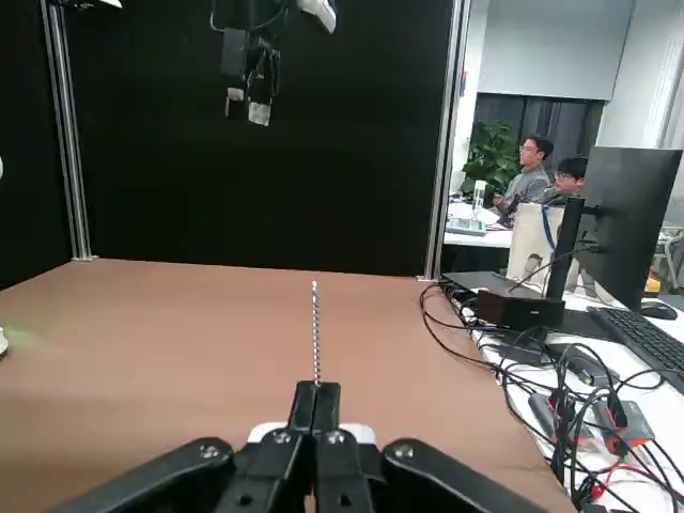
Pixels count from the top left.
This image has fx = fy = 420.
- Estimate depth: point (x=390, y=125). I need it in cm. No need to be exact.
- roughly 123 centimeters
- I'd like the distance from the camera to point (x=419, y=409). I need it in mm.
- roughly 690 millimeters
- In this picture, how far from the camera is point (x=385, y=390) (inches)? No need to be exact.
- roughly 29 inches
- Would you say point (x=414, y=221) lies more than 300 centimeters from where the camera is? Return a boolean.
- false
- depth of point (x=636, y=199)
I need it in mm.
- roughly 843 millimeters
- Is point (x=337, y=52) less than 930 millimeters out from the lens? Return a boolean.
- false
